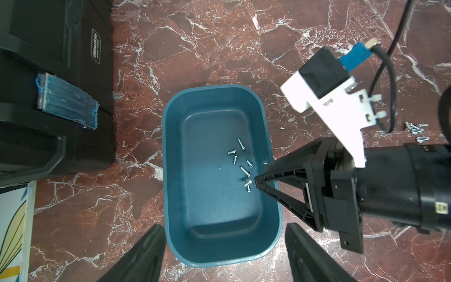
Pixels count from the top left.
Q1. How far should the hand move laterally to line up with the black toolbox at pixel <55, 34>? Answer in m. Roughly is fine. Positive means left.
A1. +0.22

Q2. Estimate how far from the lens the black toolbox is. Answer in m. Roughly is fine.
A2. 0.21

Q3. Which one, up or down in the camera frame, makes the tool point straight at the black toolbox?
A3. up

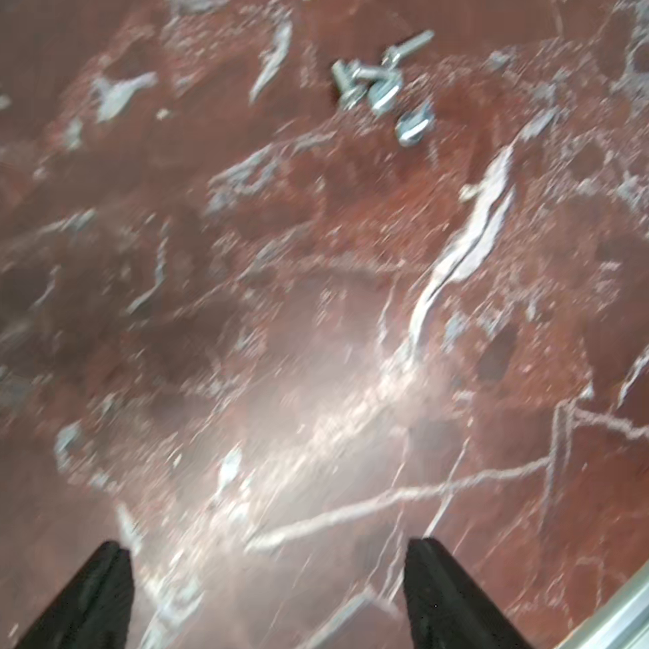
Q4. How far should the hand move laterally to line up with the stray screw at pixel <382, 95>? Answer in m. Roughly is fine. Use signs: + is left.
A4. -0.05

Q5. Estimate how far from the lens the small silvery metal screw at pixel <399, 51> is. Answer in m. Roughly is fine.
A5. 0.18

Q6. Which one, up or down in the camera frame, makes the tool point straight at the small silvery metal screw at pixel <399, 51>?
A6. up

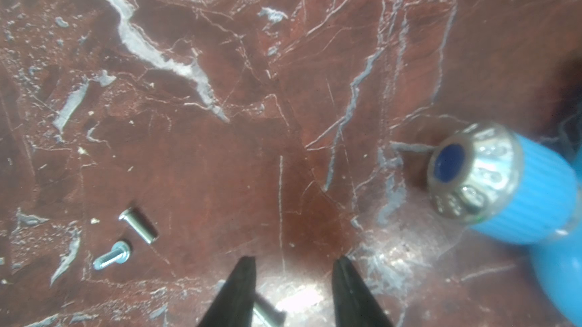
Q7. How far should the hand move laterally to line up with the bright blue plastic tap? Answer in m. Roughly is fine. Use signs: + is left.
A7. -0.07

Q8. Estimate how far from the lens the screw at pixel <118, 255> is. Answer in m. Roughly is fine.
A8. 0.13

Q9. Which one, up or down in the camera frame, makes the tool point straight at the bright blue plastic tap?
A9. up

